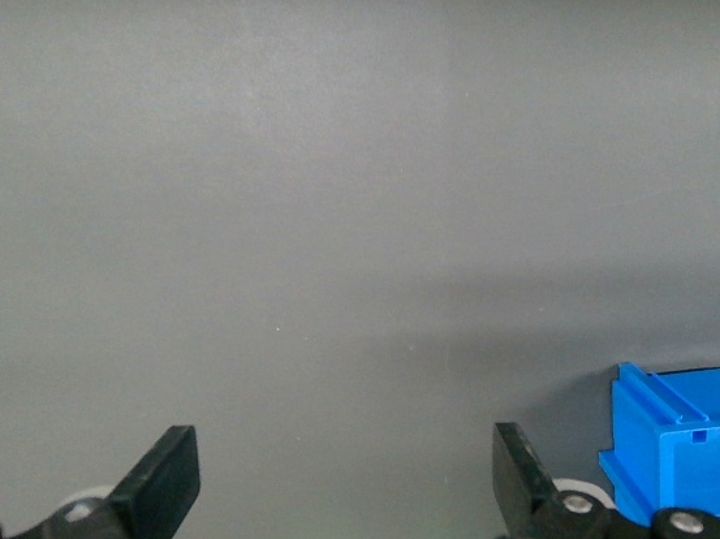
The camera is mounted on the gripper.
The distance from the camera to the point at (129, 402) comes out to 63 cm.
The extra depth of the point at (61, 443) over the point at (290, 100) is 10 cm.
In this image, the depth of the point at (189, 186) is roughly 57 cm.
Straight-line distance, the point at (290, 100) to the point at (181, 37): 13 cm.
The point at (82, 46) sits 54 cm from the camera.
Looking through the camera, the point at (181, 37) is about 54 cm away.
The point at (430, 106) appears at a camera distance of 54 cm.
